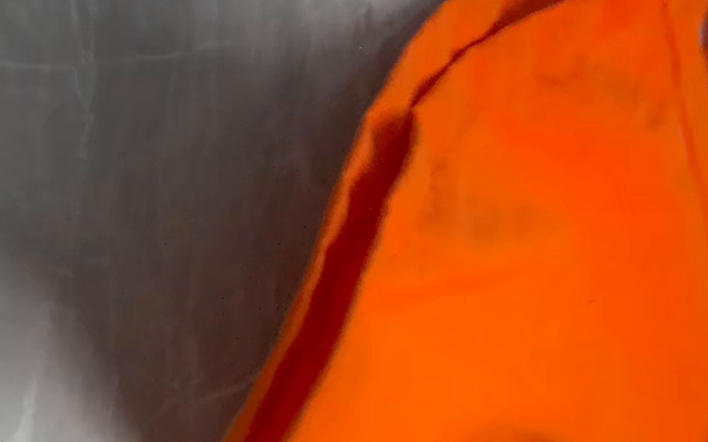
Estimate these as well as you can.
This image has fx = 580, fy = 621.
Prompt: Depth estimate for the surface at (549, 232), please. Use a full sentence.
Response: The z-distance from the camera to the surface at (549, 232) is 23.7 centimetres.

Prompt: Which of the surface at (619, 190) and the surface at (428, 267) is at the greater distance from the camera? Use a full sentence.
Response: Between the surface at (619, 190) and the surface at (428, 267), the more distant from the lens is the surface at (619, 190).

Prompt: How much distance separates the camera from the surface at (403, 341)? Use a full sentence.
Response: The distance between the lens and the surface at (403, 341) is 20.0 centimetres.

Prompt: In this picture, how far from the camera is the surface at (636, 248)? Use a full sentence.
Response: The depth of the surface at (636, 248) is 27.3 centimetres.

